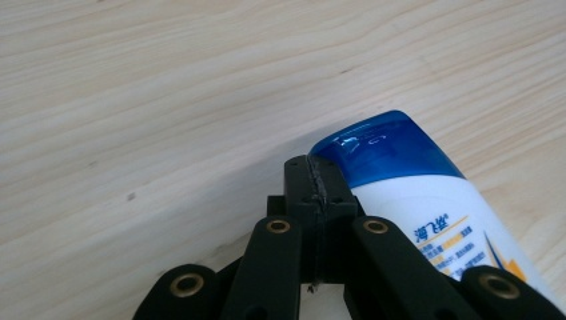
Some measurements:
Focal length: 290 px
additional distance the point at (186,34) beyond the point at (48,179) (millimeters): 32
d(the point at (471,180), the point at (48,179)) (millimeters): 190
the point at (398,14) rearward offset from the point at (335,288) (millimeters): 75
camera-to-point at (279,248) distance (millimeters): 63
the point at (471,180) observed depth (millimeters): 140
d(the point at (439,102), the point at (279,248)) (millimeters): 133
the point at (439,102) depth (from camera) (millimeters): 153
